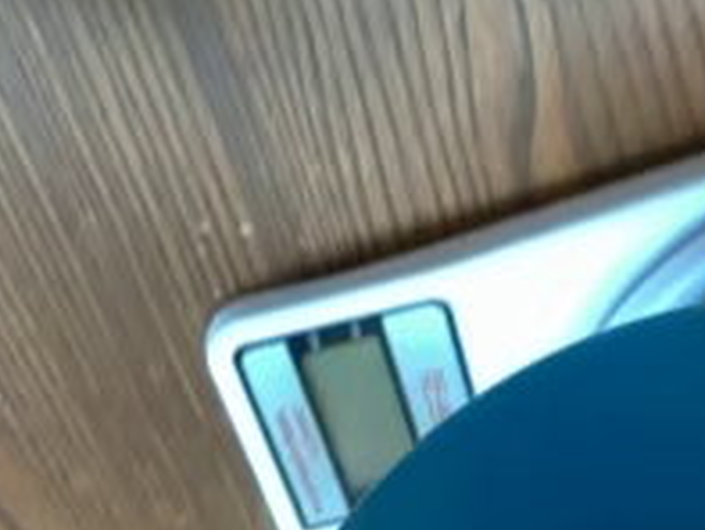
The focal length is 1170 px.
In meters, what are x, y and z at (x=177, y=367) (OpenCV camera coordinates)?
(-0.046, 0.027, 0.305)

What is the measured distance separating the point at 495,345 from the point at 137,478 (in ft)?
0.352

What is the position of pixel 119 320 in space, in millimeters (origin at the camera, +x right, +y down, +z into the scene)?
(-59, 14, 294)

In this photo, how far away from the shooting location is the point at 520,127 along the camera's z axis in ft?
0.941

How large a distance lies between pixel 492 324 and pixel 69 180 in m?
0.108

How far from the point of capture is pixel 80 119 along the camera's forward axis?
0.864 ft

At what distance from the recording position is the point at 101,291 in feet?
0.946

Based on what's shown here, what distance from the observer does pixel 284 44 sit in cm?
26.4

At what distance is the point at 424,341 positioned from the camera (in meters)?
0.290

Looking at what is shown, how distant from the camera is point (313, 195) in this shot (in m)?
0.286

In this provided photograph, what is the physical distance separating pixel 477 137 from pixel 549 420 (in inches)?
8.29

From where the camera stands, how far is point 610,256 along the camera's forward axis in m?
0.285

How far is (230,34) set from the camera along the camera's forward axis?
0.260 meters

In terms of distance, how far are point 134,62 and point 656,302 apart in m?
0.134

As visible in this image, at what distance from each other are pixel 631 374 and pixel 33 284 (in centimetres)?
22.3

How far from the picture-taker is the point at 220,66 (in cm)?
26.3

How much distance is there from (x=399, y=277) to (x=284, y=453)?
6.0 cm

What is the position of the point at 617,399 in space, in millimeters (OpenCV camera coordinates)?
(18, 9, 80)
